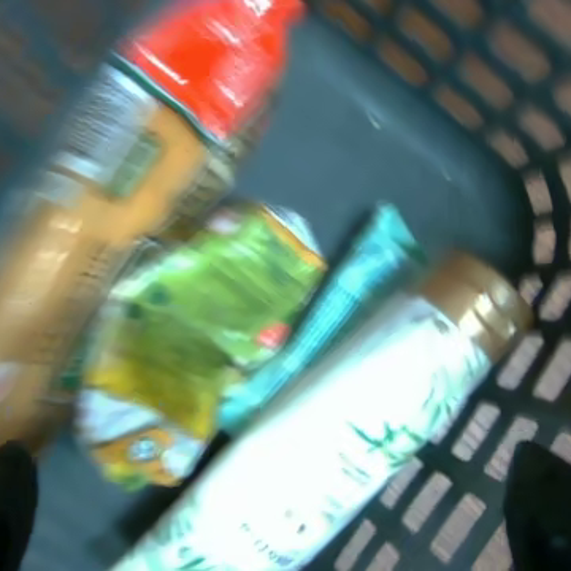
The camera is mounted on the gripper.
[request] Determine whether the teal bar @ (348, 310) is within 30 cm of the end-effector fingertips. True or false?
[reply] true
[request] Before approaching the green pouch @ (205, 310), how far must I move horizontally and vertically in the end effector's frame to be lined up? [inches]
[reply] left 0.9 in; down 1.3 in
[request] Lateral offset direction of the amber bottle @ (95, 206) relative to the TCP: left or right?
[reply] left
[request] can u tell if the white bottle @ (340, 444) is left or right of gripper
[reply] right
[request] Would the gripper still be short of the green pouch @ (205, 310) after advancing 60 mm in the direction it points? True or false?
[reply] true
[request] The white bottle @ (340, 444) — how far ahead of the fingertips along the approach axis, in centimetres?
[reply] 8.6 cm
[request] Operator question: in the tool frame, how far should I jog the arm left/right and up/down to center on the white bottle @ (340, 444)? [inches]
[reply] right 1.2 in; down 2.9 in
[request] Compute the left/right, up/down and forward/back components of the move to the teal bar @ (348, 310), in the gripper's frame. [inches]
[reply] right 1.6 in; down 1.7 in; forward 5.5 in
